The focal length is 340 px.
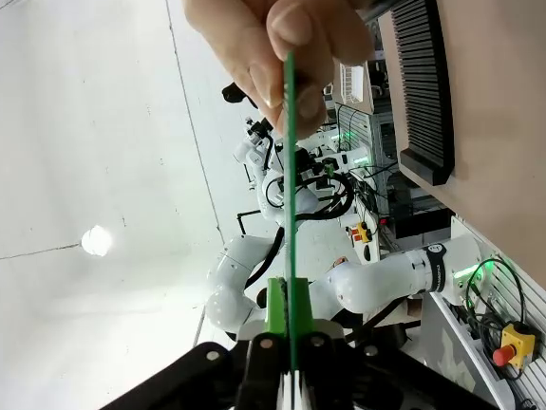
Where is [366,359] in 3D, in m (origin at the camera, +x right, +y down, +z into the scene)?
(0.031, 0.052, 0.104)

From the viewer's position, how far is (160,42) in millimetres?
4289

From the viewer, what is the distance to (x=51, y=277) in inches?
184.38

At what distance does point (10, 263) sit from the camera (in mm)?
3945

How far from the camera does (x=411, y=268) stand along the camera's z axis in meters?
0.792

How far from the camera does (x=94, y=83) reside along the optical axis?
4305 mm

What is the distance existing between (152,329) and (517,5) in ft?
14.613

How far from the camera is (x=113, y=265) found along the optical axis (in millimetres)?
5355

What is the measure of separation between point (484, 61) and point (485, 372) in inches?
29.12

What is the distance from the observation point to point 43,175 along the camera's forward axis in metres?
4.579

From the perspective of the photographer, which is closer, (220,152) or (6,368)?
(6,368)

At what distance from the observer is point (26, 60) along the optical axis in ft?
12.696

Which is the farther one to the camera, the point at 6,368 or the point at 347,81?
the point at 6,368

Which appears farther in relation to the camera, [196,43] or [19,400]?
[196,43]

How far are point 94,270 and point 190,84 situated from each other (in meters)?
3.506

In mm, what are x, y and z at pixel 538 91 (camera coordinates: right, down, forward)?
(314, -134, 299)

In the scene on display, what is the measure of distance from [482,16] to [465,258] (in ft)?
1.961
